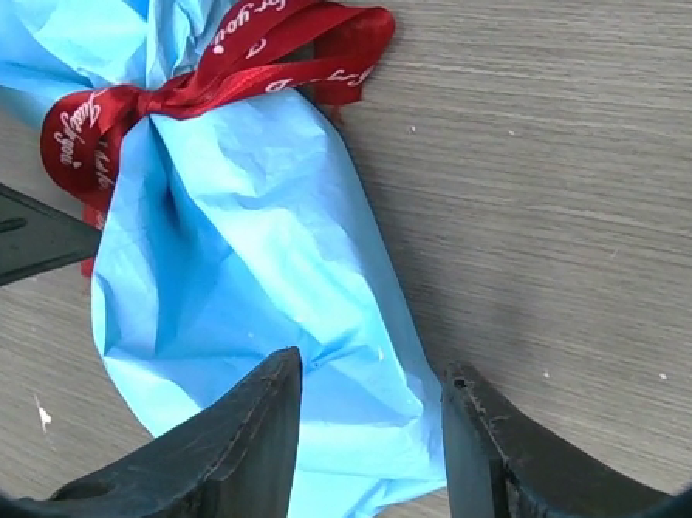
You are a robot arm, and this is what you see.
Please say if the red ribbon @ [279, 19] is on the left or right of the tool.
left

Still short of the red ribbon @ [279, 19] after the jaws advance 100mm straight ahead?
yes

